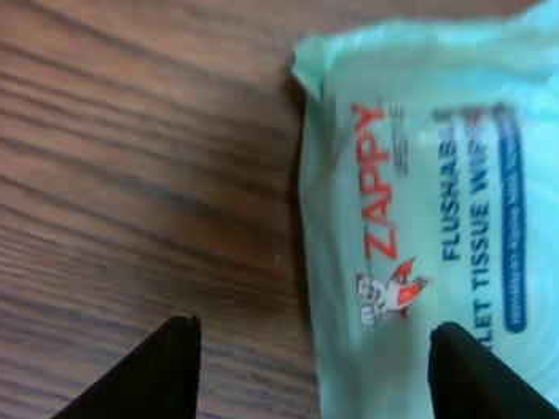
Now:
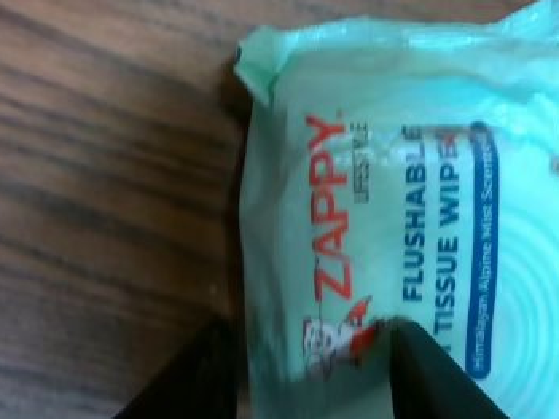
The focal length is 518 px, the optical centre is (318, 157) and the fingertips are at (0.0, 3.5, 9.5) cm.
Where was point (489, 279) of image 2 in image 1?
[519, 239]
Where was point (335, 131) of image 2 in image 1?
[376, 116]
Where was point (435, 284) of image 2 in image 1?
[470, 244]
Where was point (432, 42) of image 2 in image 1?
[459, 37]
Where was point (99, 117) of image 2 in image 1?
[180, 116]
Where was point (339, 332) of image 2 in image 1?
[387, 287]
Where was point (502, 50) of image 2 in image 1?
[521, 40]
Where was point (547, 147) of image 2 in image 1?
out of view
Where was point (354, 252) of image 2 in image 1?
[398, 219]
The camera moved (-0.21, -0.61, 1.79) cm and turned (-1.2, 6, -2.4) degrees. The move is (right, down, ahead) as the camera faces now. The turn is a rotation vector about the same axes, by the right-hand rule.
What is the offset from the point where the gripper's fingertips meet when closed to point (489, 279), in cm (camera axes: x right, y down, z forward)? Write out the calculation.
Same point in image 1: (519, 239)
Lens distortion: small
With the camera's turn undone = (519, 239) rotated by (1.2, -6, 2.4) degrees = (455, 232)
Parallax in y = 232 - 279 = -47 px
Pixels from centre = 232 - 157 = 75 px
Depth = (focal length · move down - pixels from centre · move ahead) / parallax = (518 · (-0.61) - 75 · 1.79) / (-47) = (-315.98 - 134.25) / (-47) = -450.23 / (-47) = 9.6 cm
Right of the camera = (x - centre x) · depth / focal length = (489 - 318) · 9.6 / 518 = 3.2 cm
Down from the camera = (y - centre y) · depth / focal length = (279 - 157) · 9.6 / 518 = 2.3 cm
From the fingertips = (right, down, depth) - fingertips = (3.2, 2.3, 9.6) - (0.0, 3.5, 9.5) = (3.2, -1.2, 0.1) cm
If I closed now, would that point be between the fingertips? maybe
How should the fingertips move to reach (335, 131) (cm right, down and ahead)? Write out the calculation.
Same point in image 1: (376, 116)
Lens distortion: small
With the camera's turn undone = (376, 116) rotated by (1.2, -6, 2.4) degrees = (323, 107)
Parallax in y = 107 - 131 = -24 px
Pixels from centre = 107 - 157 = -50 px
Depth = (focal length · move down - pixels from centre · move ahead) / parallax = (518 · (-0.61) - (-50) · 1.79) / (-24) = (-315.98 - (-89.5)) / (-24) = -226.48 / (-24) = 9.4 cm
Right of the camera = (x - centre x) · depth / focal length = (335 - 318) · 9.4 / 518 = 0.3 cm
Down from the camera = (y - centre y) · depth / focal length = (131 - 157) · 9.4 / 518 = -0.5 cm
From the fingertips = (right, down, depth) - fingertips = (0.3, -0.5, 9.4) - (0.0, 3.5, 9.5) = (0.3, -4.0, -0.1) cm
If I closed now, would that point be between the fingertips? no
